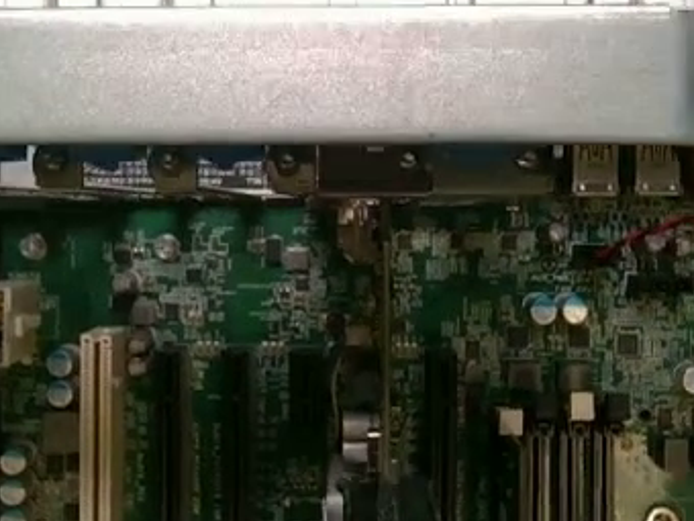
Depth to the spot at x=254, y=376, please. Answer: 24.8 centimetres from the camera.
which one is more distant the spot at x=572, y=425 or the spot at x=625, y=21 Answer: The spot at x=572, y=425 is further away.
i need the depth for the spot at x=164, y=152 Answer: It's 13.4 centimetres away.
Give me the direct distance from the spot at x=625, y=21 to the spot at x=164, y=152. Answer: About 7.6 centimetres apart.
